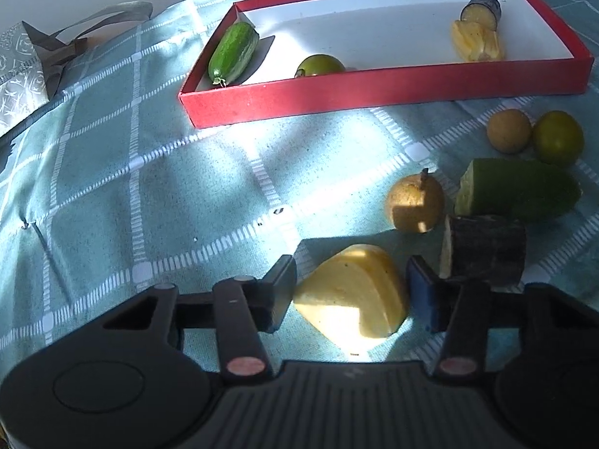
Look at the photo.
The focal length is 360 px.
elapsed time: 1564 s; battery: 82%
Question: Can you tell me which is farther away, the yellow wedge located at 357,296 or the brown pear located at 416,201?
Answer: The brown pear

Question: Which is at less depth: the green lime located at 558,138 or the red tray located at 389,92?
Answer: The green lime

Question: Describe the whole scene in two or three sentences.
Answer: A black two-fingered gripper reaches in from the bottom of the view, with a pale yellow object between its fingers. To the right are round brown and green items, a thick green piece like a cut cucumber and a dark stubby piece. Behind them a red-edged box with a white inside holds a few more items, all on a blue-green cloth with white lines in patchy sunlight.

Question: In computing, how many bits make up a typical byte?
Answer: Eight bits

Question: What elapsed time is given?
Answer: 1564 s

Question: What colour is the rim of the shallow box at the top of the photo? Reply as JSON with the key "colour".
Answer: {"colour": "red"}

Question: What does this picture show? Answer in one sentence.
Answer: A black robotic gripper is positioned around a yellowish object on a checked cloth, with other fruit- and vegetable-like items and a shallow box nearby.

